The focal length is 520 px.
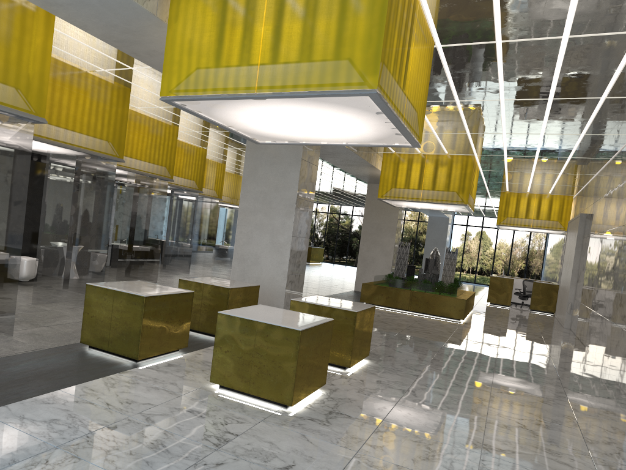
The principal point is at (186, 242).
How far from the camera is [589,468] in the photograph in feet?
20.8

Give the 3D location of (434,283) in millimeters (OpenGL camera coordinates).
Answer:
(9426, -1542, -19784)

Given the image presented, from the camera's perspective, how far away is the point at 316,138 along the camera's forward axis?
363 inches

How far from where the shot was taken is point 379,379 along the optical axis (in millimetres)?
9423

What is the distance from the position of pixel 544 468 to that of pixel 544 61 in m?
6.79

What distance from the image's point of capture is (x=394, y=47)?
21.2 feet

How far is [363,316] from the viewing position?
10004 mm

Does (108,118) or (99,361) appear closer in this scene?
(99,361)

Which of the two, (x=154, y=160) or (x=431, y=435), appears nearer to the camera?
(x=431, y=435)

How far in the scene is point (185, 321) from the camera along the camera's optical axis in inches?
376

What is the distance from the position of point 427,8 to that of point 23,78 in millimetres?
6434

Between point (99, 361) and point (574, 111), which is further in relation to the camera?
point (574, 111)

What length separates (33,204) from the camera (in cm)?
1598

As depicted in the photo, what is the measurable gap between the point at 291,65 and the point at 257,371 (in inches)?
162

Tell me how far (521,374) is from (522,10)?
25.1 ft

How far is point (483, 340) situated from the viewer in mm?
15177

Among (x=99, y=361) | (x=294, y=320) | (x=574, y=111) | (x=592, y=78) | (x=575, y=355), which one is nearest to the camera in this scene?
(x=294, y=320)

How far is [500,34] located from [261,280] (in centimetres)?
766

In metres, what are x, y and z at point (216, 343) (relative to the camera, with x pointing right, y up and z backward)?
(0.43, -1.48, -7.67)

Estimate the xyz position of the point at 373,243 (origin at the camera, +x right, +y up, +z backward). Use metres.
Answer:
(9.19, -0.01, -25.65)

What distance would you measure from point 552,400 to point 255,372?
6025mm

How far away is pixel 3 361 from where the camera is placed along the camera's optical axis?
784 centimetres

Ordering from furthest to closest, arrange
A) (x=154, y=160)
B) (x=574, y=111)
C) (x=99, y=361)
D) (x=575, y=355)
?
1. (x=154, y=160)
2. (x=575, y=355)
3. (x=574, y=111)
4. (x=99, y=361)
